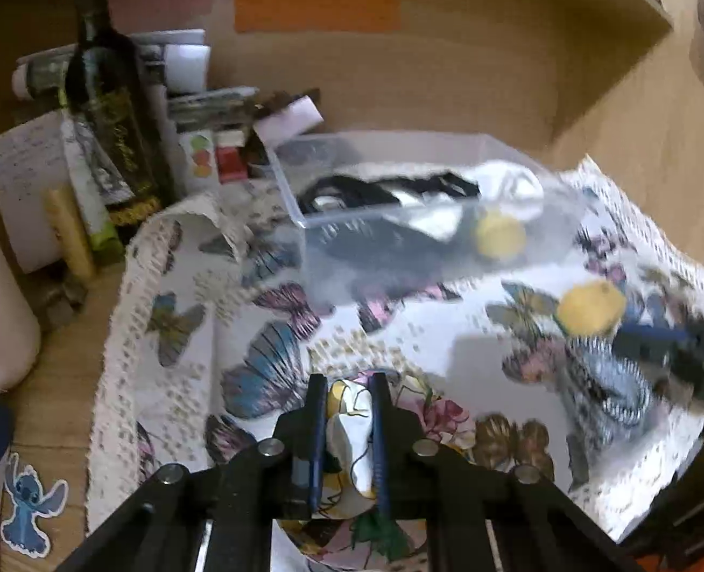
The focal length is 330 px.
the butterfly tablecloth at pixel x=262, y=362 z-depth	0.181 m
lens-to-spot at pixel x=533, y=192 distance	0.262 m
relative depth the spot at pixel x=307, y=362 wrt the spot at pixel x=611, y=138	-0.170 m
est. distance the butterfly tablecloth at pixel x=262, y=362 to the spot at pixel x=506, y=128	0.523 m
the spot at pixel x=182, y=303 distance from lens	0.214 m
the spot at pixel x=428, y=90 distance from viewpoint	0.406 m
